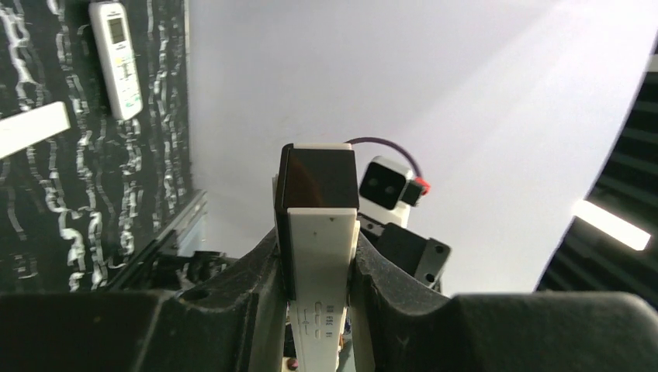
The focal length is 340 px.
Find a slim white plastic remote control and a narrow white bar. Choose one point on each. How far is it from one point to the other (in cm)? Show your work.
Slim white plastic remote control: pixel (112, 40), depth ≈ 37.8 cm
Narrow white bar: pixel (32, 125), depth ≈ 30.3 cm
Offset in the image plane ≈ 11.5 cm
Depth offset = 37.8 - 30.3 = 7.5 cm
Distance = √(offset in the image plane² + depth offset²) = √(11.5² + 7.5²) = 13.7 cm
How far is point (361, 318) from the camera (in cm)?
8.3
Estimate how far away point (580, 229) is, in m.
2.431
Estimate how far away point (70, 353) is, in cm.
3.0
